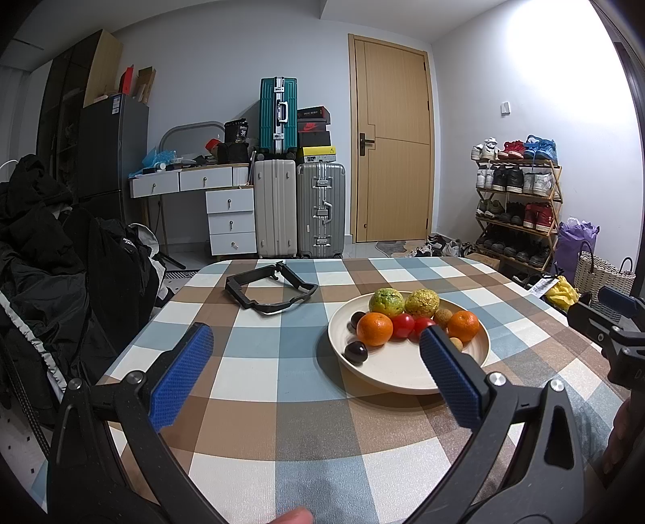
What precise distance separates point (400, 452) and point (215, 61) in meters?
3.338

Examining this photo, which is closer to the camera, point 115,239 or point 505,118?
point 115,239

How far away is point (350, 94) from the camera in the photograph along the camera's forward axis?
250.1 cm

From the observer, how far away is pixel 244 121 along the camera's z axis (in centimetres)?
182.1

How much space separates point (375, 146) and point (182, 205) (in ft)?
7.751

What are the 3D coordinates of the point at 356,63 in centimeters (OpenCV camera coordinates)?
(49.9, -235.8, 238.1)

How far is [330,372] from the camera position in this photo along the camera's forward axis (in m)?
0.291

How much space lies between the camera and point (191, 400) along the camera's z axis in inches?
8.82

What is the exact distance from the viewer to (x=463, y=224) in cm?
263.0

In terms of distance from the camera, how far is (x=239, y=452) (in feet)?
0.556

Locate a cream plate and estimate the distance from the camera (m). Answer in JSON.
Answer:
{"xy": [387, 374], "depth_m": 0.274}

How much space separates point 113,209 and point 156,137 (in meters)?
1.028

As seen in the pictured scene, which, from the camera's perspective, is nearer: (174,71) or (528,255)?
(528,255)

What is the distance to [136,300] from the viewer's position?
2.074 ft

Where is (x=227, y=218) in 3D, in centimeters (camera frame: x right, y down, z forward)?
(-75.3, -29.5, 199.7)

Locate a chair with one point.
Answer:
(48, 282)

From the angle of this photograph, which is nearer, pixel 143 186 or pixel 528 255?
pixel 528 255

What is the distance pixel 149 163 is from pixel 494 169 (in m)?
3.246

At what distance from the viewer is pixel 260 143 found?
188.7cm
